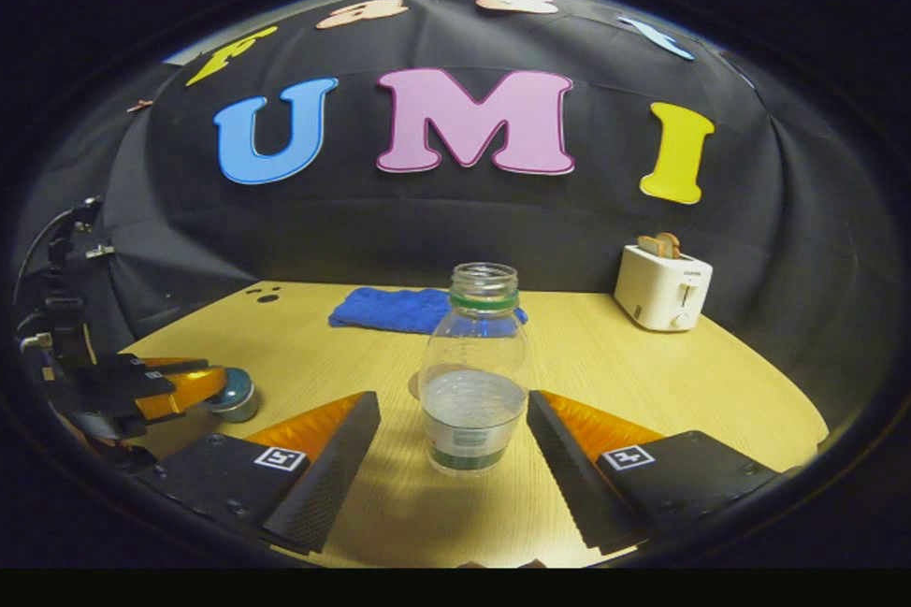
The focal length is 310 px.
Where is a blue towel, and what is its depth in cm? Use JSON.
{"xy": [396, 311], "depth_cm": 58.6}
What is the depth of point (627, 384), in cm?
36.4
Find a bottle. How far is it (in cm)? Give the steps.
Pixel: (474, 358)
Edge pixels: (420, 369), (526, 369)
Apparent span = 526 − 420 = 106 px
True span ≈ 6.2 cm
Depth = focal length × true span / apparent span = 310 × 6.2 / 106 = 18.1 cm
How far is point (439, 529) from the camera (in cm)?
18.0
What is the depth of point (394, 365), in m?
0.430
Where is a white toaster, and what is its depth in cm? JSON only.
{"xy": [661, 288], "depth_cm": 47.2}
